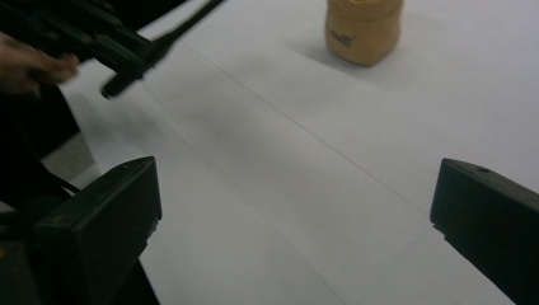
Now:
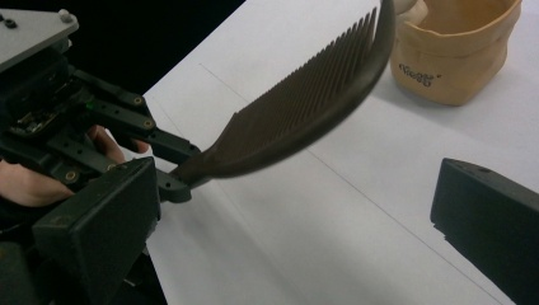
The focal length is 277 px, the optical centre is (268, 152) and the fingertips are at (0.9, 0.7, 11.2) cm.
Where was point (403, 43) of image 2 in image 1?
[332, 11]
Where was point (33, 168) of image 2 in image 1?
[15, 35]
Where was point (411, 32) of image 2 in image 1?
[337, 0]
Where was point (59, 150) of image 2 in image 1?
[41, 17]
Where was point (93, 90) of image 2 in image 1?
out of view
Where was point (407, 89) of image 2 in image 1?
[335, 54]
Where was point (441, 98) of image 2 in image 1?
[356, 58]
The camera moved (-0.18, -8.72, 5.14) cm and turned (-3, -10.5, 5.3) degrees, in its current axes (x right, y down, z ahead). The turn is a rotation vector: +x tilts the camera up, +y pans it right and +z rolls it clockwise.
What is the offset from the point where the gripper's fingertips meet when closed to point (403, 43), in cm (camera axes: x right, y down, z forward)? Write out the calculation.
In image 1: (332, 11)
Lens distortion: small
Corrected for the turn = (332, 11) rotated by (3, 10.5, -5.3) degrees = (376, -25)
Shift in y = -25 - 43 = -68 px
Pixels from centre = -25 - 152 = -177 px
Depth = (focal length * move down - pixels from centre * move ahead) / shift = (277 * (-8.72) - (-177) * 5.14) / (-68) = (-2415.44 - (-909.78)) / (-68) = -1505.66 / (-68) = 22.1 cm
Right of the camera = (x - centre x) * depth / focal length = (403 - 268) * 22.1 / 277 = 10.8 cm
Down from the camera = (y - centre y) * depth / focal length = (43 - 152) * 22.1 / 277 = -8.7 cm
Offset = (right, down, depth) - fingertips = (10.8, -8.7, 22.1) - (0.9, 0.7, 11.2) = (9.9, -9.4, 10.9) cm
Between the fingers? no
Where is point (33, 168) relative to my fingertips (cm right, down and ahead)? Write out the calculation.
In image 1: (15, 35)
Lens distortion: small
Corrected for the turn = (15, 35) rotated by (3, 10.5, -5.3) degrees = (83, 54)
Shift in y = 54 - 168 = -114 px
Pixels from centre = 54 - 152 = -98 px
Depth = (focal length * move down - pixels from centre * move ahead) / shift = (277 * (-8.72) - (-98) * 5.14) / (-114) = (-2415.44 - (-503.72)) / (-114) = -1911.72 / (-114) = 16.8 cm
Right of the camera: about -14.4 cm
Down from the camera: about 1.0 cm
Offset = (right, down, depth) - fingertips = (-14.4, 1.0, 16.8) - (0.9, 0.7, 11.2) = (-15.3, 0.3, 5.6) cm
Between the fingers? no
